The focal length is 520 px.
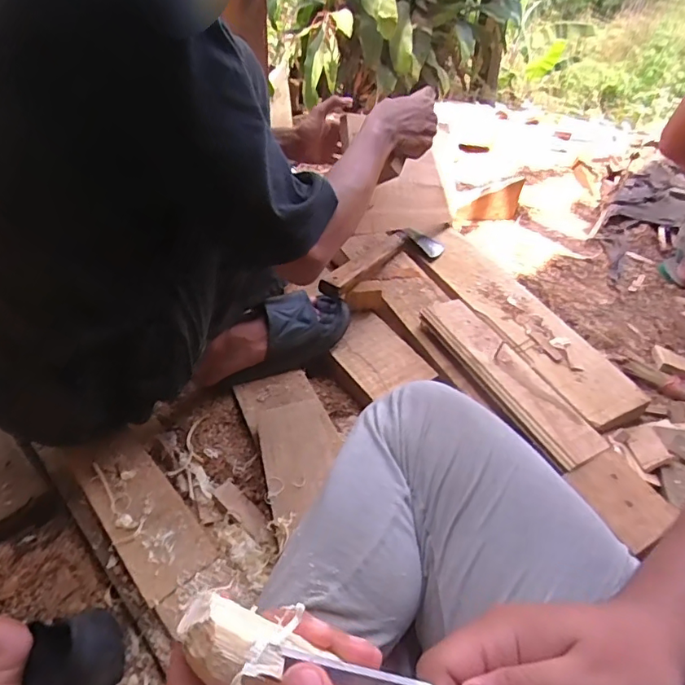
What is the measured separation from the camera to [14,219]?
0.549 meters

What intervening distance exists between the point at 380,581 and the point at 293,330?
0.435m

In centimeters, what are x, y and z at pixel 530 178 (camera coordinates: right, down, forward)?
(47.7, -41.8, 132.8)

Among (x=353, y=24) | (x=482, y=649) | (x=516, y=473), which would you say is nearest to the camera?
(x=482, y=649)

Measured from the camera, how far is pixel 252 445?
30.88 inches

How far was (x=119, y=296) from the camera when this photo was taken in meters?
0.617

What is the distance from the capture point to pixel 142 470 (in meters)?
0.693

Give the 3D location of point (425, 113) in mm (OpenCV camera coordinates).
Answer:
(109, -304, 683)

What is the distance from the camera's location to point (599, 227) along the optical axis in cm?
116.0

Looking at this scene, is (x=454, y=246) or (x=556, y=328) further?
(x=454, y=246)

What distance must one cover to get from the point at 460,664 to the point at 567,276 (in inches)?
37.52

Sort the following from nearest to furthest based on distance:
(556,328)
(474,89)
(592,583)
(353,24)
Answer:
(592,583)
(556,328)
(353,24)
(474,89)

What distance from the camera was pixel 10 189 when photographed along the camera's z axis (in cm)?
54.0

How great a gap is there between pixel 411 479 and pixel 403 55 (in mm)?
1631

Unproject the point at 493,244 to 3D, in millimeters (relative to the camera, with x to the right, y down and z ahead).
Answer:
(320, -210, 1114)

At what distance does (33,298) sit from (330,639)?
0.526 meters

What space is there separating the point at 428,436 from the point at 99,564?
455 mm

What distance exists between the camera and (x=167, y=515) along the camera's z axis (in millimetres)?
644

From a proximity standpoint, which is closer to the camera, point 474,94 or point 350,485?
point 350,485

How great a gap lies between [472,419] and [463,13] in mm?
1815

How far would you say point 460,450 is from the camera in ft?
1.826

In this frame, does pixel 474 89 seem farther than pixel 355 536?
Yes

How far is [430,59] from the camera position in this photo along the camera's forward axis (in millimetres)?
1795
